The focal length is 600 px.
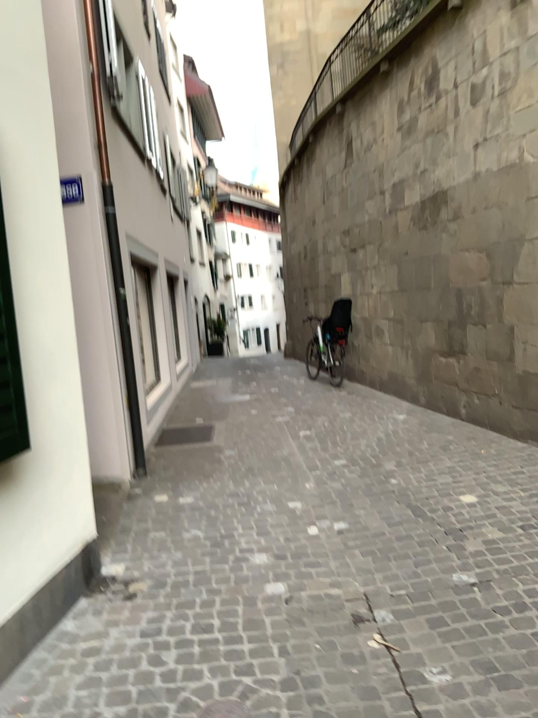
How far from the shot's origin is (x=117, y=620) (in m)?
2.84

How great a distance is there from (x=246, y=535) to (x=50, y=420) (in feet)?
4.83

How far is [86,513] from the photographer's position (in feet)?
10.7

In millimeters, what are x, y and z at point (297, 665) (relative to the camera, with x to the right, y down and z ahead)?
(110, 1254, 2453)

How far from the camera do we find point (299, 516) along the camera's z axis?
4.06 meters

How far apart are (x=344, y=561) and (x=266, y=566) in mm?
440

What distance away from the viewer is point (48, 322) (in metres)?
2.97

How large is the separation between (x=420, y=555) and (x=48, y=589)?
1945 mm

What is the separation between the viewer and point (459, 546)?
133 inches

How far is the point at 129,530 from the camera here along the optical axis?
13.0ft

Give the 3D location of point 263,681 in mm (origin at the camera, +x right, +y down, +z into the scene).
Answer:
(-26, 1268, 2352)

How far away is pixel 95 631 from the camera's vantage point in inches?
108

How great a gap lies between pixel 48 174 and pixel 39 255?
0.42m

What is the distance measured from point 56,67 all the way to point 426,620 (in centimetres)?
333

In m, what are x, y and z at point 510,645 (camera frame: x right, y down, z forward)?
(0.98, 1.18, 2.47)

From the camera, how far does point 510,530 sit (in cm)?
352

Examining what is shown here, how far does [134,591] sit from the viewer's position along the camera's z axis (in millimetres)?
3113
